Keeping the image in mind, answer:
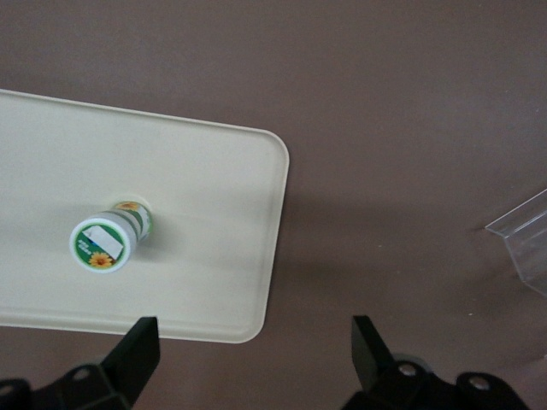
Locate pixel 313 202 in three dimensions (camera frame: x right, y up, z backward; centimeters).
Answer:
(4.3, 0.3, -40.1)

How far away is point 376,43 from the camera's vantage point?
36.8 centimetres

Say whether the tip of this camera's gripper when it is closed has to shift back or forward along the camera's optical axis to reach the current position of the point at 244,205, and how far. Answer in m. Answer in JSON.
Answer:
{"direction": "forward", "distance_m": 0.236}

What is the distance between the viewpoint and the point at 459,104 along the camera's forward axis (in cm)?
39.2

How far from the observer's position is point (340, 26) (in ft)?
1.181

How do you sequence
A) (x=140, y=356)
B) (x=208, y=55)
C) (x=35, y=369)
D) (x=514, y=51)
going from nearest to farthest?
(x=140, y=356), (x=208, y=55), (x=514, y=51), (x=35, y=369)

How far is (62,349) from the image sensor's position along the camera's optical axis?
1.341ft

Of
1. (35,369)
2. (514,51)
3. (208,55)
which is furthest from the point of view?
(35,369)

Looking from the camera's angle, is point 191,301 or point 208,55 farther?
point 191,301

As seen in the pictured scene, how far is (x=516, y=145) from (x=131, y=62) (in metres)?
0.467

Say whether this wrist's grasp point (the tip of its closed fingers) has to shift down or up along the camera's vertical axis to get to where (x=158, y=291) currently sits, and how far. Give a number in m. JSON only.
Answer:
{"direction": "down", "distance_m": 0.053}

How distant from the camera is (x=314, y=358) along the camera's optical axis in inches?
17.63

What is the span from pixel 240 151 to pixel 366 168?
0.152 meters

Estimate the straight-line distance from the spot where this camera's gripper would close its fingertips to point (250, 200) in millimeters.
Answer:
244

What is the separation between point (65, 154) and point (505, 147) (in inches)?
20.54

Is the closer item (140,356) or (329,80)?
(140,356)

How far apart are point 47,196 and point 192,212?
16.1 centimetres

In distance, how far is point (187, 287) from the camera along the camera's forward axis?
0.406 meters

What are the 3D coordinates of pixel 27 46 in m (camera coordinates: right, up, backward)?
(-0.256, 0.163, -0.335)

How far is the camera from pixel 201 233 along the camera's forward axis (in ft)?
1.290

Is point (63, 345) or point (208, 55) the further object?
point (63, 345)

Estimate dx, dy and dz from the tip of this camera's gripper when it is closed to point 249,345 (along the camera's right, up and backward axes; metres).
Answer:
(-0.027, -0.132, -0.279)

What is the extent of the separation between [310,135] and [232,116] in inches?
3.60

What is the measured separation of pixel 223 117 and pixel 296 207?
135mm

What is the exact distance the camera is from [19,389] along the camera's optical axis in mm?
90

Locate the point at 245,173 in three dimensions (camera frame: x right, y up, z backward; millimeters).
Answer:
(-37, 37, -383)

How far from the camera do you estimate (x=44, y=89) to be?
13.58 inches
